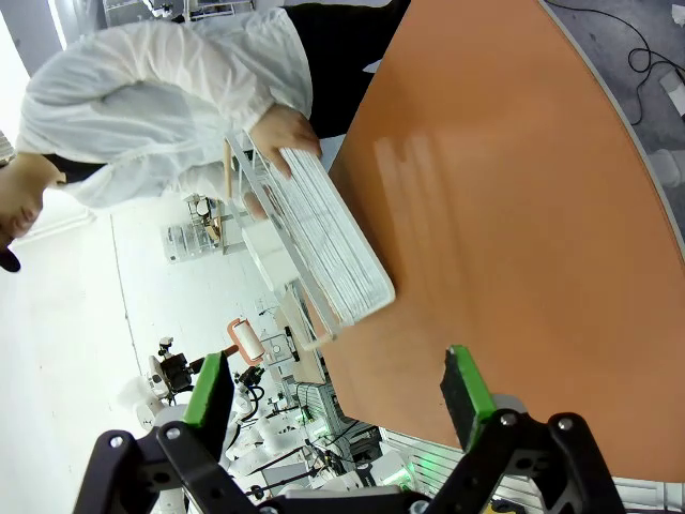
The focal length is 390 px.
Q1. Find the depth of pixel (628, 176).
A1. 24.3 cm

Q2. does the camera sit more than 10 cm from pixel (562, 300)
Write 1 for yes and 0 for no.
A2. 1

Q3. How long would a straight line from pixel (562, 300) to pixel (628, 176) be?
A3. 14.6 cm

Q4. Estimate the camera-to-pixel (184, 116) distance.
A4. 68.7 cm

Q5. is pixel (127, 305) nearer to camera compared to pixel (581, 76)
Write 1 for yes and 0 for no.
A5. 0

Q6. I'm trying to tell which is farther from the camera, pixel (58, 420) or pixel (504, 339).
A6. pixel (58, 420)

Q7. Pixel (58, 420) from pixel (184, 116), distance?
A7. 476.0 cm

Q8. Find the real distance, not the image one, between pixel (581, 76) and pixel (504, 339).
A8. 31.3 cm

